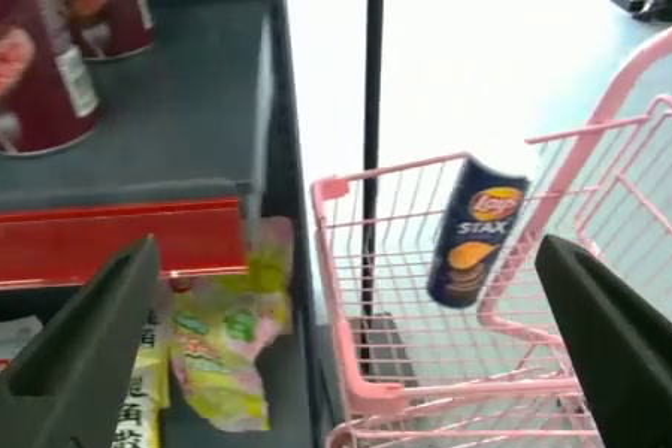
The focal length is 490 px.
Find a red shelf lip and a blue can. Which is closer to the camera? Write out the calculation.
Red shelf lip: at (35, 248), depth ≈ 23.3 cm
Blue can: at (486, 199), depth ≈ 48.4 cm
Depths: 23.3 < 48.4
Answer: red shelf lip
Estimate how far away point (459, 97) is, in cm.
212.7
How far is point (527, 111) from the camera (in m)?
2.042
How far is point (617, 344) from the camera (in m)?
0.089
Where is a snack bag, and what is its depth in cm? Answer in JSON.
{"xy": [230, 311], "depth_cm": 48.8}
